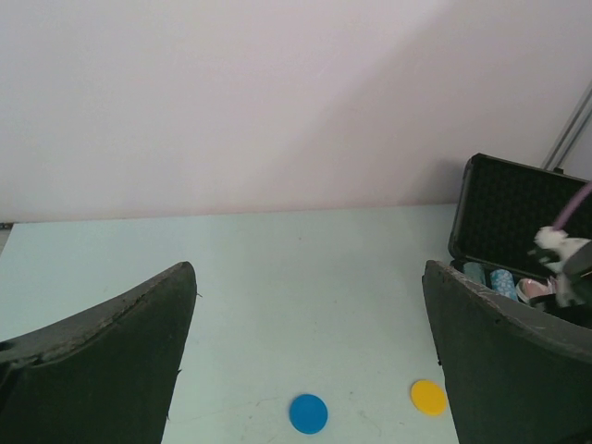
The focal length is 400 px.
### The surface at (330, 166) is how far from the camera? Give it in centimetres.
Looks like 79.4 centimetres.

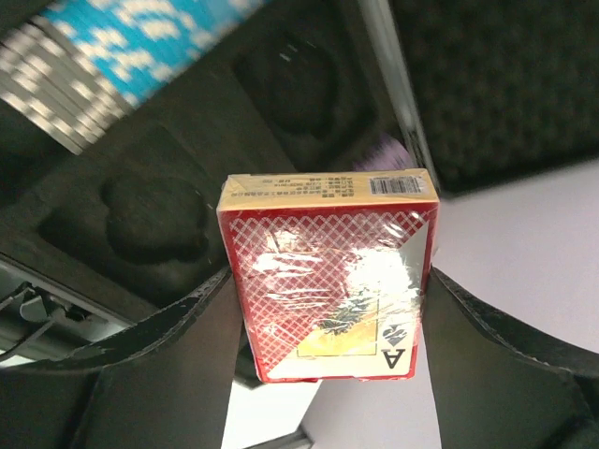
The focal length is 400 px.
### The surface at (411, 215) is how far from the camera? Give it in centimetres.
Looks like 11.8 centimetres.

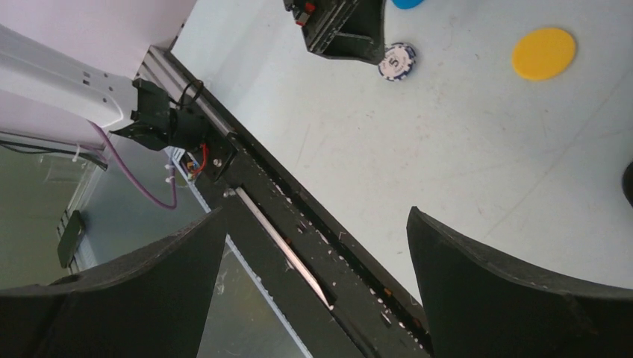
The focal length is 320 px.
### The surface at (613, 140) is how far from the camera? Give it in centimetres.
Looks like 27.0 centimetres.

